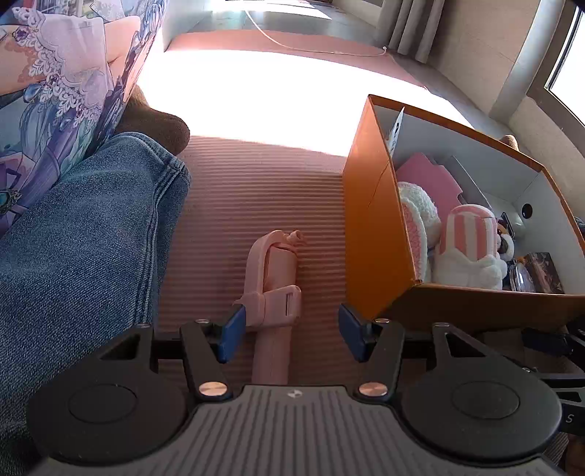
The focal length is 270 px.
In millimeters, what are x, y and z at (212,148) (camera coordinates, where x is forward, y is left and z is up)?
(344, 114, 133)

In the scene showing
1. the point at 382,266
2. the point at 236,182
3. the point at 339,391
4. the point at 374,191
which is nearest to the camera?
the point at 339,391

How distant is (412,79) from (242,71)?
49.1 cm

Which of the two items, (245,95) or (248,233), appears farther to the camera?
(245,95)

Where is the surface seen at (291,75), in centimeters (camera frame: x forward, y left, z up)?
(50.7, 1.1, 36.6)

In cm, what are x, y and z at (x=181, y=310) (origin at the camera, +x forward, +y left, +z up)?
(22.4, 10.3, -5.8)

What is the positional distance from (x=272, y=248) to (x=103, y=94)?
0.203 metres

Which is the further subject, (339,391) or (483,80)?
(483,80)

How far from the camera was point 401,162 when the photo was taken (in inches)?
11.94

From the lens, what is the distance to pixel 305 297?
0.247 metres

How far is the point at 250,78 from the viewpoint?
0.481 metres

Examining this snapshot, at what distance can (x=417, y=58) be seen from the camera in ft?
2.602

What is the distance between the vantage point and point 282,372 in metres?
0.184

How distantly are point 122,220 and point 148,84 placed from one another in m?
0.467

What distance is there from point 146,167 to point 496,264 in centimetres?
32.1

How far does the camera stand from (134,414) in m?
0.046

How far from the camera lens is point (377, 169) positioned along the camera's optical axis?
21.3 cm

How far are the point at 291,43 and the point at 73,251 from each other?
31.15 inches

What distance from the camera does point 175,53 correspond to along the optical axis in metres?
0.558

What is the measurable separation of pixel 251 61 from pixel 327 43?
313 millimetres

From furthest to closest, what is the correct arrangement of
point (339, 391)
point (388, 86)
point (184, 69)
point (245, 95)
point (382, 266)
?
point (388, 86)
point (184, 69)
point (245, 95)
point (382, 266)
point (339, 391)

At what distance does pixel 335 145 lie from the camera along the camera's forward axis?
1.245 feet

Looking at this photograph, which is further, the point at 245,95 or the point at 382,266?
the point at 245,95
